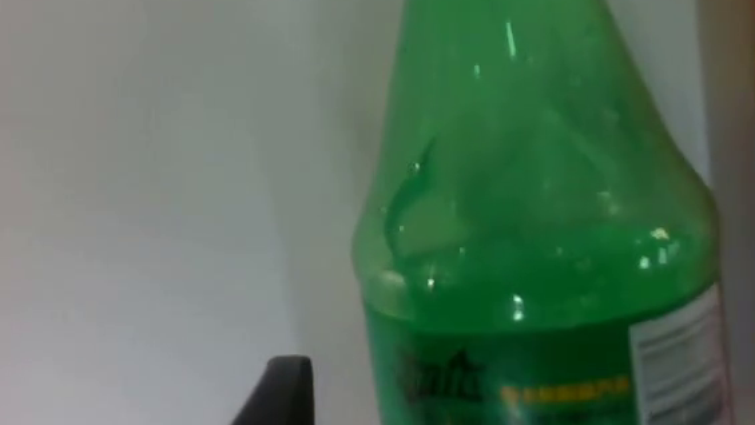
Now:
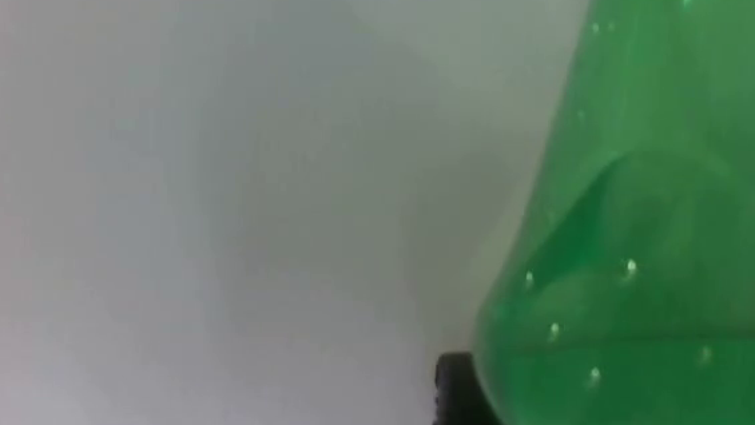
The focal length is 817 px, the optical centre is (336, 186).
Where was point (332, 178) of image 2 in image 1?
[293, 120]
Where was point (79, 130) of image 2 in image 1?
[112, 86]
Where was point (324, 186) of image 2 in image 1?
[287, 126]
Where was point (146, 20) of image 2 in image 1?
[159, 8]
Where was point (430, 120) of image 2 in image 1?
[363, 78]
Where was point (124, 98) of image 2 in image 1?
[144, 63]
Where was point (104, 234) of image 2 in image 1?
[130, 161]
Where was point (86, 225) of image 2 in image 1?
[117, 155]
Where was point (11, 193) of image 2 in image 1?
[64, 132]
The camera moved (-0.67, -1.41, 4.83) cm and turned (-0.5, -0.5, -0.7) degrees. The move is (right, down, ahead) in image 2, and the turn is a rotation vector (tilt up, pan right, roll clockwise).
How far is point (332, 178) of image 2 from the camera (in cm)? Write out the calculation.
Same point in image 1: (293, 120)
Lens distortion: small
Corrected for the turn = (293, 120) rotated by (0.5, 0.5, 0.7) degrees = (301, 112)
Parallax in y = 112 - 178 = -66 px
Pixels from centre = 112 - 186 = -74 px
Depth = (focal length × move down - pixels from centre × move ahead) / parallax = (817 × (-1.41) - (-74) × 4.83) / (-66) = (-1151.97 - (-357.42)) / (-66) = -794.55 / (-66) = 12.0 cm
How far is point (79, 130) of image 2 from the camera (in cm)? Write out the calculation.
Same point in image 1: (112, 86)
Lens distortion: small
Corrected for the turn = (112, 86) rotated by (0.5, 0.5, 0.7) degrees = (121, 76)
Parallax in y = 76 - 130 = -54 px
Pixels from centre = 76 - 186 = -110 px
Depth = (focal length × move down - pixels from centre × move ahead) / parallax = (817 × (-1.41) - (-110) × 4.83) / (-54) = (-1151.97 - (-531.3)) / (-54) = -620.67 / (-54) = 11.5 cm
